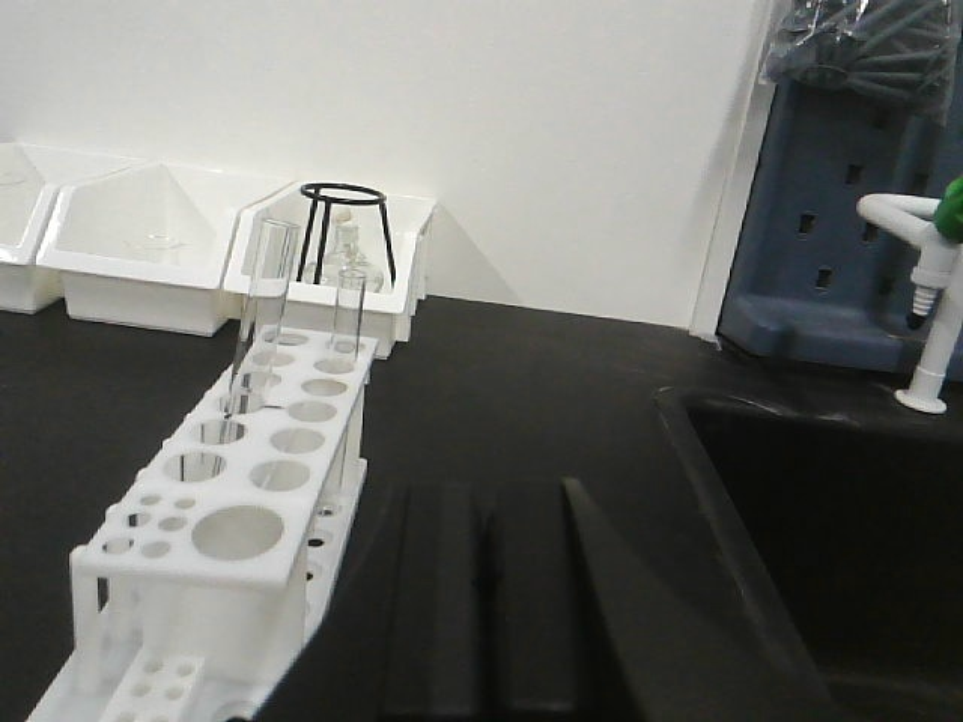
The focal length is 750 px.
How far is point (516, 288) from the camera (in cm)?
87.1
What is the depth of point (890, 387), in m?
0.759
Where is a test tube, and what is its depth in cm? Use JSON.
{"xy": [273, 263], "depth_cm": 33.7}
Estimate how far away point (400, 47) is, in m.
0.784
